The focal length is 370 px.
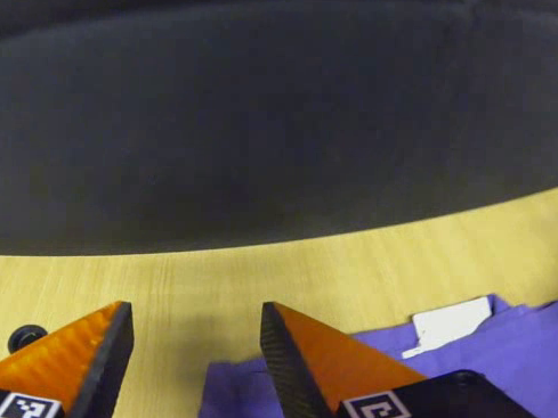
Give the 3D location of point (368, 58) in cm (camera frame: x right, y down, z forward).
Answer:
(5.4, -9.3, 18.6)

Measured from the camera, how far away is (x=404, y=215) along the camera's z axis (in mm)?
373

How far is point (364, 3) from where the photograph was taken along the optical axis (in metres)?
0.155

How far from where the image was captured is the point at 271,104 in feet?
0.682

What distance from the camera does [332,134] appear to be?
0.787ft

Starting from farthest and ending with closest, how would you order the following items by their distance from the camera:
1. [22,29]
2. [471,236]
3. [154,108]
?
[471,236]
[154,108]
[22,29]

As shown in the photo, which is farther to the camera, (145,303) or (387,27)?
(145,303)

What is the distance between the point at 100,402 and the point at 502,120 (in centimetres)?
31.9

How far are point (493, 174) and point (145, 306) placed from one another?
1.343ft

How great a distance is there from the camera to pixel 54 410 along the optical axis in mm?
65

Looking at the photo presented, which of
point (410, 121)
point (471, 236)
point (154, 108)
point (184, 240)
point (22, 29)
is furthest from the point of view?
point (471, 236)

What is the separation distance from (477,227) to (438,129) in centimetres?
28.7

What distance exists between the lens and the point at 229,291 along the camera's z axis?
1.336ft

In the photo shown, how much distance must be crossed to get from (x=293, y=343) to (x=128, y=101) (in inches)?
6.70

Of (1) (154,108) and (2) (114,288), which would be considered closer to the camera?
(1) (154,108)

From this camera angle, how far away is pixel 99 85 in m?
0.176

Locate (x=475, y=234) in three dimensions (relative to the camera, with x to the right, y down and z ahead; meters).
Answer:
(0.277, 0.047, 0.457)

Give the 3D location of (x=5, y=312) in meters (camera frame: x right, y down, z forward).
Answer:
(-0.354, 0.178, 0.375)

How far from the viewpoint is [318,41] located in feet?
0.568

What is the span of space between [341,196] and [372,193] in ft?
0.095

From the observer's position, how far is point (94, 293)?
405 millimetres

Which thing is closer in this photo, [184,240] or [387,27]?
[387,27]

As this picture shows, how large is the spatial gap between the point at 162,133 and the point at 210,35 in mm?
83
